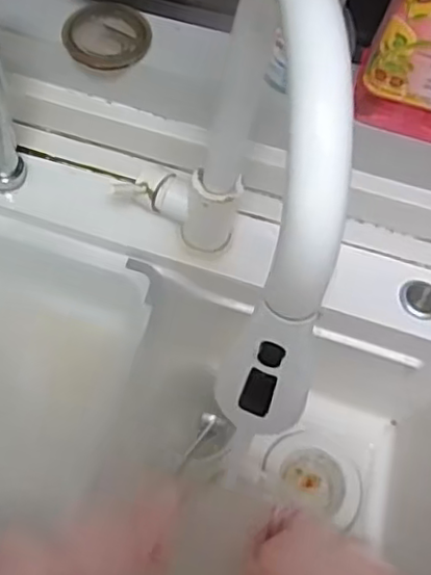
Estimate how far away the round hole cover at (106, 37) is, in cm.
62.6
